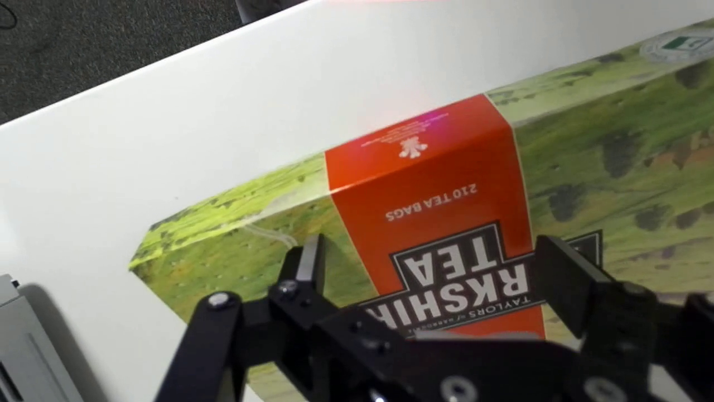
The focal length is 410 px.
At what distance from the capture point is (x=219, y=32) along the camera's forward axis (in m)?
1.274

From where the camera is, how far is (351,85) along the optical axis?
0.318 metres

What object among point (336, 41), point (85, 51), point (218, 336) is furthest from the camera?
point (85, 51)

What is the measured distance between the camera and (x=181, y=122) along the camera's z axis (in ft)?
1.106

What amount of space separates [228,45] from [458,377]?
12.39 inches

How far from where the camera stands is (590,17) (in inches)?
11.46

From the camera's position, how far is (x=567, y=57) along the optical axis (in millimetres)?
298

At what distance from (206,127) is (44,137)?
0.141 metres

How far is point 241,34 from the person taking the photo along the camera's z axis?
318 millimetres

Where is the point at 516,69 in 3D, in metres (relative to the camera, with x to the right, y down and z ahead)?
(0.118, -0.099, 0.303)

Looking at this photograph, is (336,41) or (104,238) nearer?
(336,41)

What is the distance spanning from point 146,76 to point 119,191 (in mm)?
103

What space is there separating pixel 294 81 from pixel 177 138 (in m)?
0.111

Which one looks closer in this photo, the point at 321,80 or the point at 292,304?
the point at 292,304

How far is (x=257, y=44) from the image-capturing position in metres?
0.319

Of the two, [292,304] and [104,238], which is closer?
[292,304]

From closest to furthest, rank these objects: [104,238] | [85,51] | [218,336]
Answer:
[218,336]
[104,238]
[85,51]

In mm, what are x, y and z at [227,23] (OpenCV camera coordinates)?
(-404, -555, 1265)

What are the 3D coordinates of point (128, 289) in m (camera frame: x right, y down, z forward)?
(-0.211, 0.081, 0.376)

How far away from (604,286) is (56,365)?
1.348ft

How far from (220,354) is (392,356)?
0.038 m

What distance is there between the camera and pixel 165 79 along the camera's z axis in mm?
330

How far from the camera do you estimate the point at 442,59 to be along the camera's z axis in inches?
12.08
